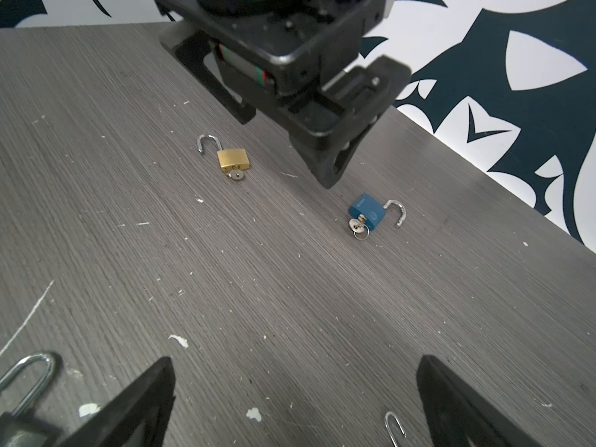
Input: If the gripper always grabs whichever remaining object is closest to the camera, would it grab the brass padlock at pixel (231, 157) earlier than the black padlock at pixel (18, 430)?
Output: no
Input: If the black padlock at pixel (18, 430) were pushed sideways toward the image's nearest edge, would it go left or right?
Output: left
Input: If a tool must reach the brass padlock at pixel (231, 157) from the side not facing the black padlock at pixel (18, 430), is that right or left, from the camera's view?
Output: right
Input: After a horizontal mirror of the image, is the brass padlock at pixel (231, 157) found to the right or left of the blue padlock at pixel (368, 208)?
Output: right
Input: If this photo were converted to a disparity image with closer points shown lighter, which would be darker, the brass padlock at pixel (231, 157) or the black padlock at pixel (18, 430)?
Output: the brass padlock
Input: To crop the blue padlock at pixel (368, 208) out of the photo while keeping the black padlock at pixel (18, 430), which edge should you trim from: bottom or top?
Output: top
